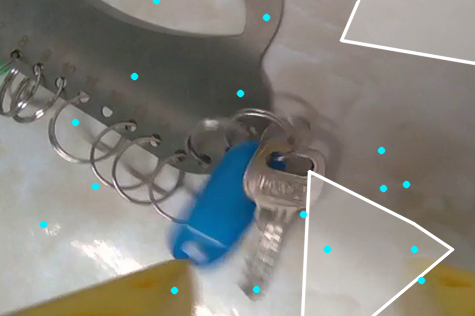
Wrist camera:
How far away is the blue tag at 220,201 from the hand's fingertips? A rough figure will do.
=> 5 cm
